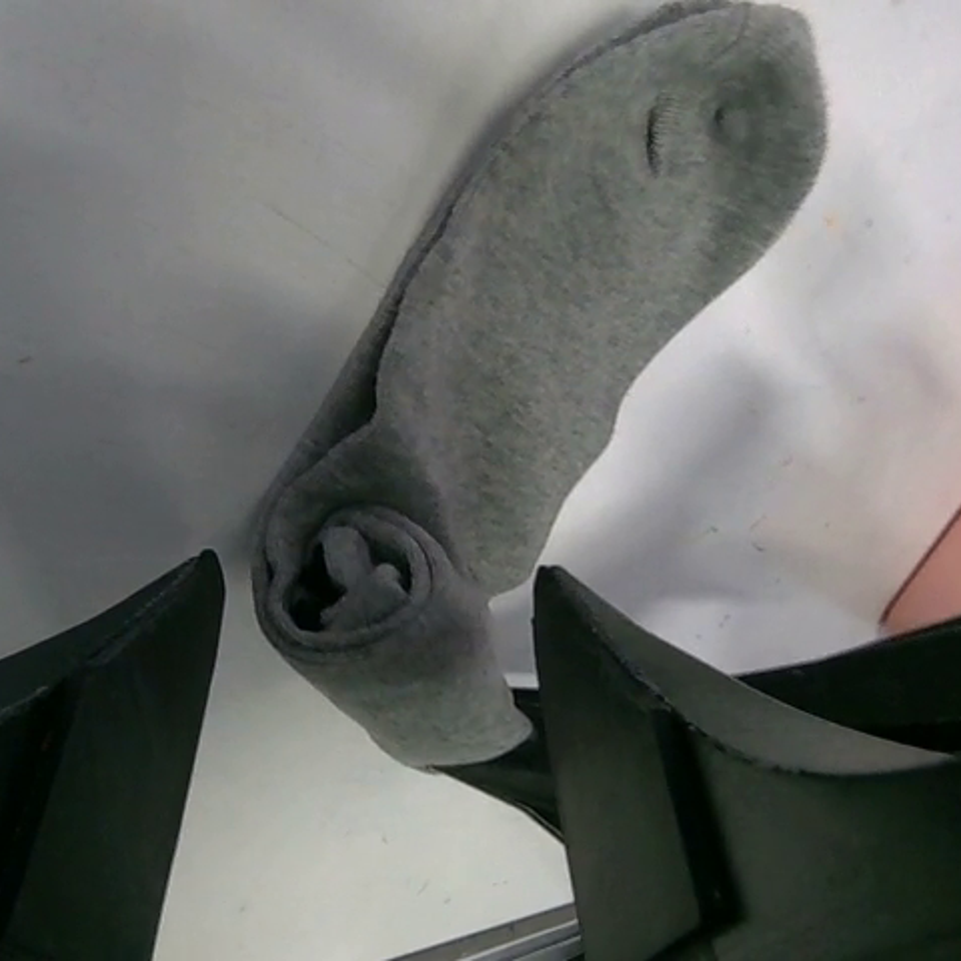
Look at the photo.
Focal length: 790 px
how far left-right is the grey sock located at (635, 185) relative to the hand Approximately 5.2 cm right.
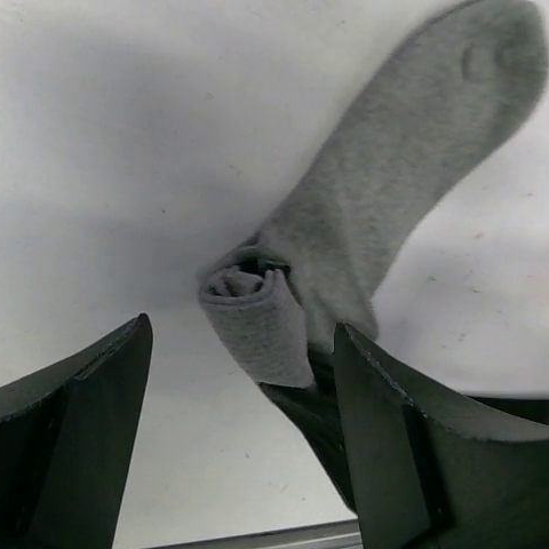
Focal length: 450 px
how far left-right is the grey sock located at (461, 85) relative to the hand Approximately 10.2 cm right.
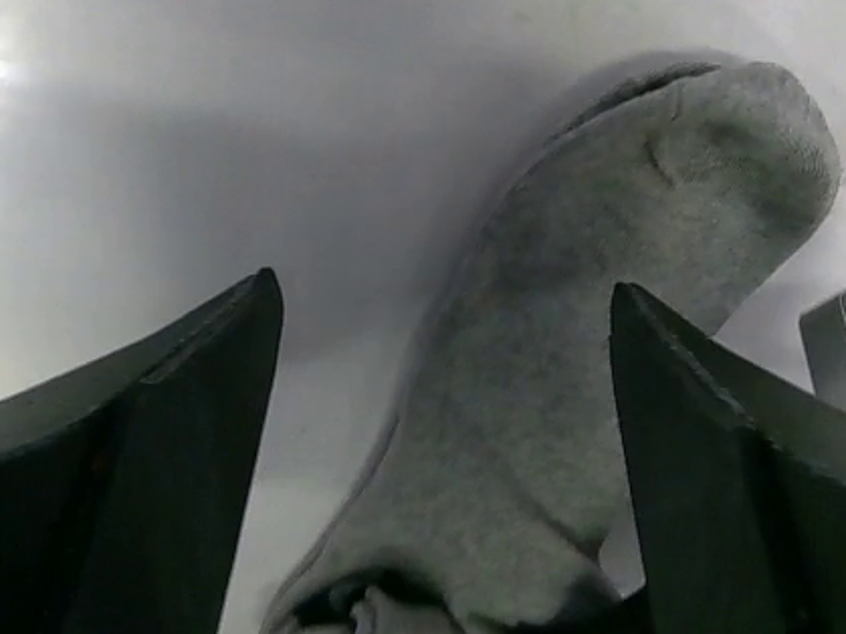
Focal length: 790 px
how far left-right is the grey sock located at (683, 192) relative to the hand Approximately 5.2 cm right.
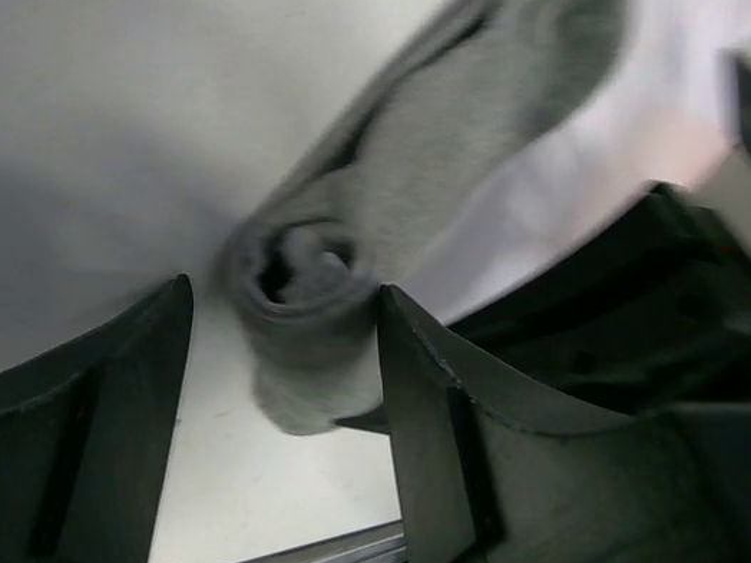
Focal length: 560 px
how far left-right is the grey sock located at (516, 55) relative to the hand Approximately 7.0 cm right.
